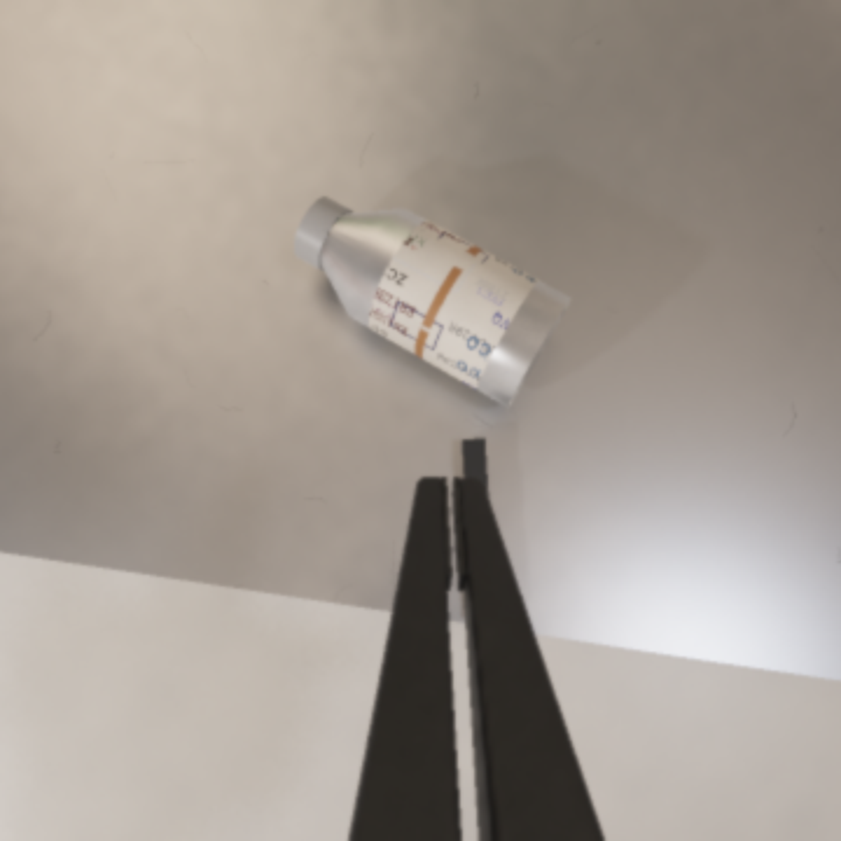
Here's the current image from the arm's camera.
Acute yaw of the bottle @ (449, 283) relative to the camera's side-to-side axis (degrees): 31 degrees
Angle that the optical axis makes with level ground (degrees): 77 degrees
